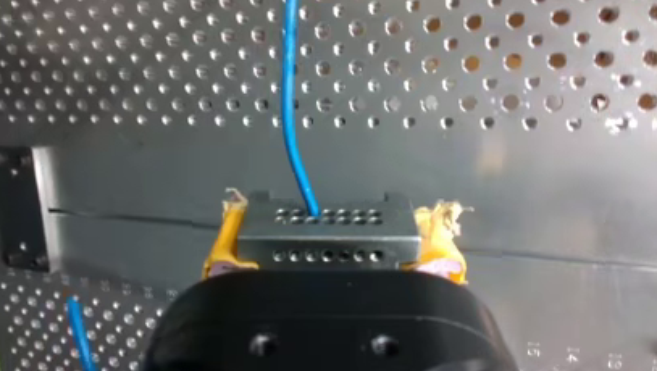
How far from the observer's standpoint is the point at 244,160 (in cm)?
30.4

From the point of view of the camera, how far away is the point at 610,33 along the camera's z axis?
0.226 m

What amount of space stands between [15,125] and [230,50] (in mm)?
194

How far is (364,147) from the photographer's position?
0.276 m

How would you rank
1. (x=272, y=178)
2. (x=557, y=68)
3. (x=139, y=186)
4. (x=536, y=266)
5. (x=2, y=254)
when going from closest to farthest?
(x=557, y=68) < (x=536, y=266) < (x=272, y=178) < (x=139, y=186) < (x=2, y=254)

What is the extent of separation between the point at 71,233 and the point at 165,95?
5.52 inches

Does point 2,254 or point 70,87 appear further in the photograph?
point 2,254

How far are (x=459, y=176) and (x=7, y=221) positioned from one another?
0.349m

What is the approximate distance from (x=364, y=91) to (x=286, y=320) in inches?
8.24

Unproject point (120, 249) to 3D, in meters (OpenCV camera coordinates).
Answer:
(-0.153, 0.047, 0.355)

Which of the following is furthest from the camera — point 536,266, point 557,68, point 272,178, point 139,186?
point 139,186

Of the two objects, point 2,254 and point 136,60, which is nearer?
point 136,60

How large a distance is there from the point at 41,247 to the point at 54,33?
6.37 inches

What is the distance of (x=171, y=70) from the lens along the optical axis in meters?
0.310

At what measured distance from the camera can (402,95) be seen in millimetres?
263

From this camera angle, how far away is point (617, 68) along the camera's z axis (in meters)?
0.228

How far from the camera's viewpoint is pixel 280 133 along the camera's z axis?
0.958 ft

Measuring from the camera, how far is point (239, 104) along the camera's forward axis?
29.8 centimetres

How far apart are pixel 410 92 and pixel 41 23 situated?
0.860 ft

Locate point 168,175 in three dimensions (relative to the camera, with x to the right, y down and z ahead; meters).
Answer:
(-0.108, -0.007, 0.326)

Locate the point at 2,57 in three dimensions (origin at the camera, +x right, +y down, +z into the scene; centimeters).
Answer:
(-23.9, -9.4, 35.5)

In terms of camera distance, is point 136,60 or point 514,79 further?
point 136,60

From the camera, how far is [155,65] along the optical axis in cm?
31.3
